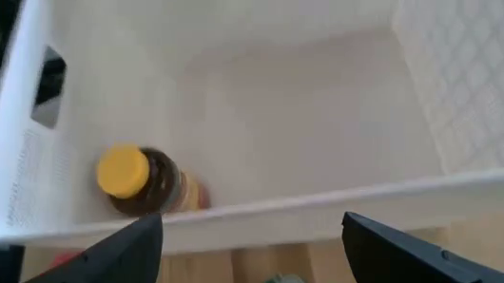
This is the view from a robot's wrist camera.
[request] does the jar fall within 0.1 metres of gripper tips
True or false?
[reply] False
